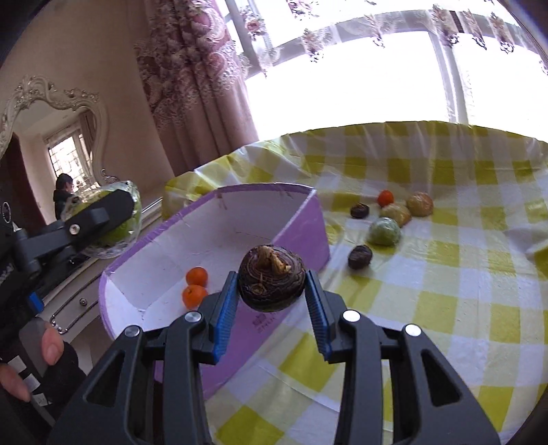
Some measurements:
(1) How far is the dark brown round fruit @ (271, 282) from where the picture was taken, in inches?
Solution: 4.1 in.
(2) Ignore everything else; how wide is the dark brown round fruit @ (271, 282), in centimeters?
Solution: 3.6 cm.
